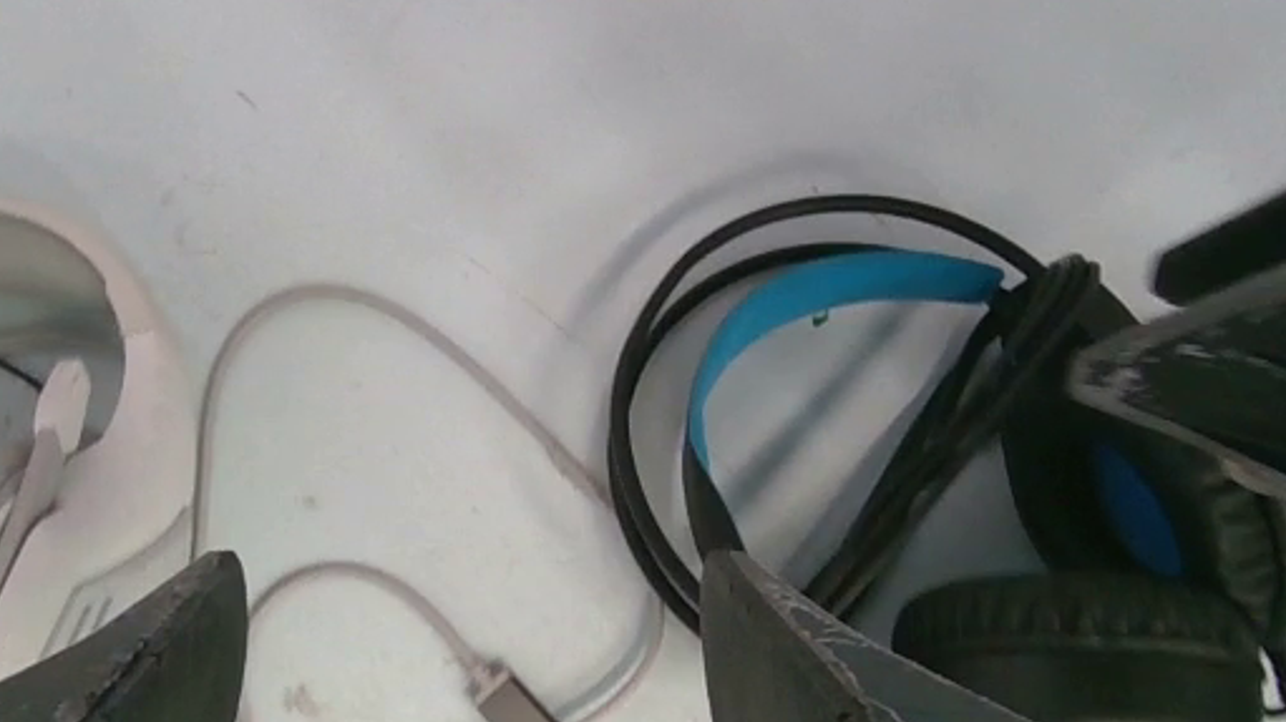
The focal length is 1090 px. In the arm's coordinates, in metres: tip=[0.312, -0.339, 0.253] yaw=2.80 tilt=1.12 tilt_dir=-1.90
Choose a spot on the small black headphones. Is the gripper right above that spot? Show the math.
Small black headphones: pixel (1118, 645)
Spot straight below the gripper: (495, 660)
Error right in the image ≈ 0.166 m
Error up in the image ≈ -0.001 m
Image right, in the arm's axes = (cos(yaw), sin(yaw)) = (cos(2.80), sin(2.80)) = (-0.942, 0.335)
Image up, in the arm's axes = (-sin(yaw), cos(yaw)) = (-0.335, -0.942)
Move = error right * image right + error up * image up = 0.166 * (-0.942, 0.335) + (-0.001) * (-0.335, -0.942) = (-0.156, 0.057) m
Goal = tip + move = (0.312, -0.339) + (-0.156, 0.057) = (0.156, -0.282) m
Distance to move = sqrt((-0.156)^2 + 0.057^2) = 0.166 m
Lined up (within 0.02 m)? 0.166 >= 0.02, so no
